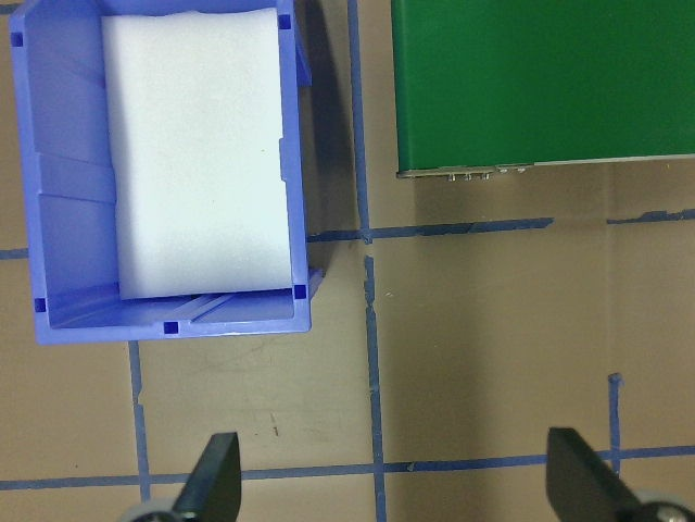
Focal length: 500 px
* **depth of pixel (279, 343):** 502 millimeters.
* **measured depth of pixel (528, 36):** 409 millimeters.
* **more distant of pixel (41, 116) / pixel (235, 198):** Pixel (235, 198).
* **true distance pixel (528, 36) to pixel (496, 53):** 29 millimeters.
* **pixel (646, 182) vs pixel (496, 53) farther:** Pixel (646, 182).
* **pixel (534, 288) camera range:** 492 millimeters.
